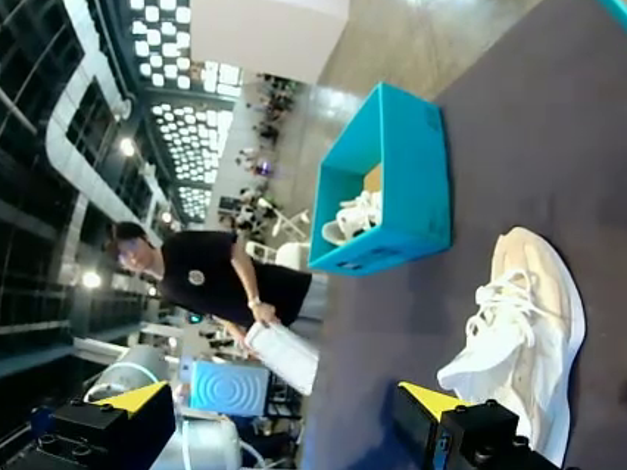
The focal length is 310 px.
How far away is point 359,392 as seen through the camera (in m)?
0.64

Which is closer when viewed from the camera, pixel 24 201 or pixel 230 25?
pixel 24 201

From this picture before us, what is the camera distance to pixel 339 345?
2.697 ft

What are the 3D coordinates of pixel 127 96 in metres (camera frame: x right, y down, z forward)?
(-4.484, -3.647, 6.188)

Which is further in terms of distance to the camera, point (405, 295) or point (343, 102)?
point (343, 102)

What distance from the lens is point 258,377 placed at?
3070mm

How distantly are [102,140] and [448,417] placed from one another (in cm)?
767.9

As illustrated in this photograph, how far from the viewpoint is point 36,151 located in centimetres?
362.3

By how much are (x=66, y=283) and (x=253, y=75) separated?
6329 millimetres

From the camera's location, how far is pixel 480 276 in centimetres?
40.0

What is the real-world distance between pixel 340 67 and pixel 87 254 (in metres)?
6.47

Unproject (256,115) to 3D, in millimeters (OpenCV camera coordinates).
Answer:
(-1335, -2985, 7205)

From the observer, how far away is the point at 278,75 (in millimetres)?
5746

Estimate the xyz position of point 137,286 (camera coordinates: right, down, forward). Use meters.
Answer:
(-4.304, 1.174, 6.653)

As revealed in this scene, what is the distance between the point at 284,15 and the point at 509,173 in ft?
18.09

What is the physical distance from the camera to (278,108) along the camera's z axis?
281.48 inches

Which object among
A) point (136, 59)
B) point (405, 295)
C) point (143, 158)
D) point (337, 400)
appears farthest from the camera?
point (143, 158)

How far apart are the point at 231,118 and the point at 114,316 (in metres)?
5.68

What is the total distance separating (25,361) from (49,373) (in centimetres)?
82.5

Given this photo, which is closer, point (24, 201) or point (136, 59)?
point (24, 201)

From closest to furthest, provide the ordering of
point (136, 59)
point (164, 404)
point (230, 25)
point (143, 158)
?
point (164, 404) → point (230, 25) → point (136, 59) → point (143, 158)

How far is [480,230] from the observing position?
418mm

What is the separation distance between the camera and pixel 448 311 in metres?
0.45
